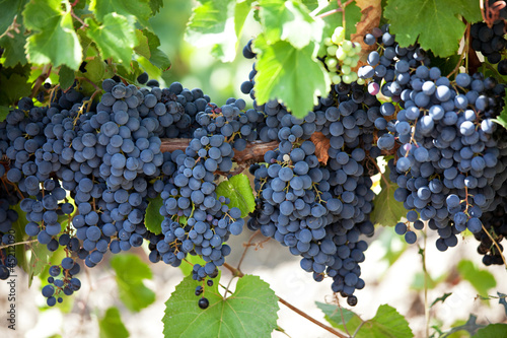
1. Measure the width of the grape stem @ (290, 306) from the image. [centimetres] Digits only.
0.4
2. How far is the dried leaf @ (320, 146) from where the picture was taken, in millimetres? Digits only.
701
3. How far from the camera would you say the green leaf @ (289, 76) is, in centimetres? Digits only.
61.8
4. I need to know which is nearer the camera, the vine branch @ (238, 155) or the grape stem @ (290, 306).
vine branch
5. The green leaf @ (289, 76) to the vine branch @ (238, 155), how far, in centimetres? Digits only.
13.1
